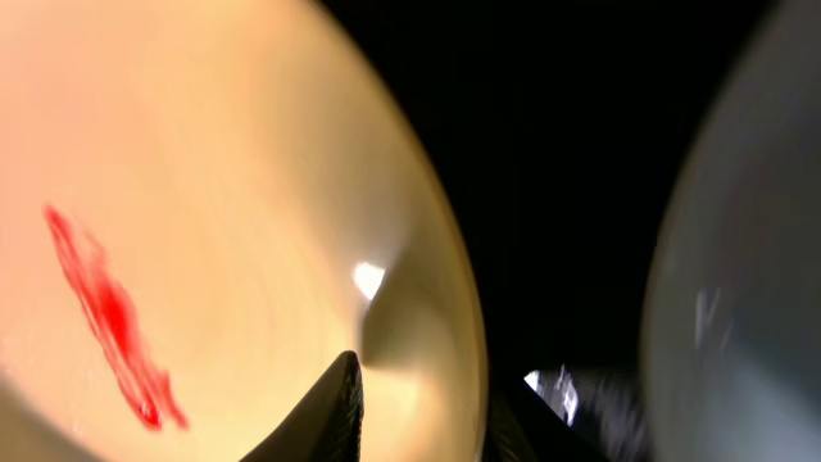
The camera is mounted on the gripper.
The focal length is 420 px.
<question>From fingertips to the black tray at (577, 128), what's the distance? Report lengths in inches.</question>
<answer>2.5 inches.</answer>
